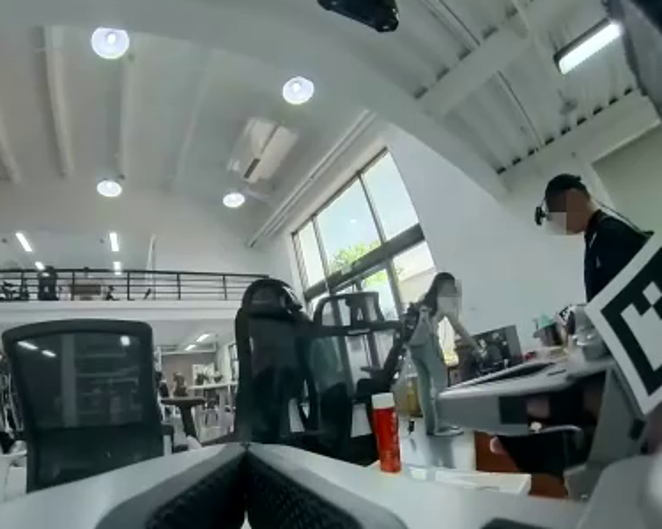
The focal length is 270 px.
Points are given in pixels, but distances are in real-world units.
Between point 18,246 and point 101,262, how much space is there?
1.82m

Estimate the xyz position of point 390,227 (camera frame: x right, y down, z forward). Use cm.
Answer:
(93.5, -58.6, 445.3)

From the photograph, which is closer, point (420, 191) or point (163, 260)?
point (420, 191)

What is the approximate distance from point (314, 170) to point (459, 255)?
252.6 cm

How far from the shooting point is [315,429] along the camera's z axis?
1.12 meters

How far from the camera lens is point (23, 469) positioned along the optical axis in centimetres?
29.5

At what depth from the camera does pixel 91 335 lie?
0.51 meters

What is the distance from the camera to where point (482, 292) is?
3321 mm

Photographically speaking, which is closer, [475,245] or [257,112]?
[475,245]

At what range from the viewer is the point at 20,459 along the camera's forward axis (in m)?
0.31

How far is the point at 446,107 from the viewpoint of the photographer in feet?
6.30

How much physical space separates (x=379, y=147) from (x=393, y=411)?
14.454 feet

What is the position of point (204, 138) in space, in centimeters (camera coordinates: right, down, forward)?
(-203.2, -227.8, 420.3)

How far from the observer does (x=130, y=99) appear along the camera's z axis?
3.15 meters

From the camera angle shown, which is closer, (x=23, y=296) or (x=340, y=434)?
(x=340, y=434)

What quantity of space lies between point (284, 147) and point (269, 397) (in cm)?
446.2

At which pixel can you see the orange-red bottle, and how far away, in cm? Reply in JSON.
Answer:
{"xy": [384, 430], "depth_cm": 63.9}

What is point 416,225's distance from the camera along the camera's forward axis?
13.403 ft
